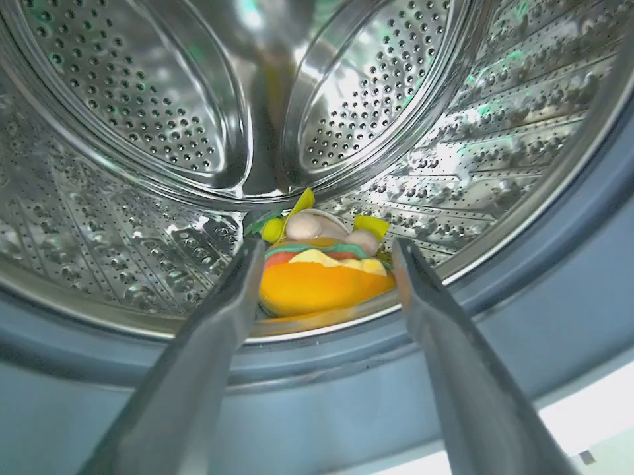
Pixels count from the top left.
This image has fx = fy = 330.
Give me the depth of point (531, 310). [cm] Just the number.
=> 18.3
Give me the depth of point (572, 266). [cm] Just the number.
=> 17.2
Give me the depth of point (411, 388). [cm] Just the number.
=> 19.4
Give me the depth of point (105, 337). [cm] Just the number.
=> 15.9
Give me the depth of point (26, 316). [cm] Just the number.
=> 13.4
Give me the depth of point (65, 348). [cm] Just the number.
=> 14.2
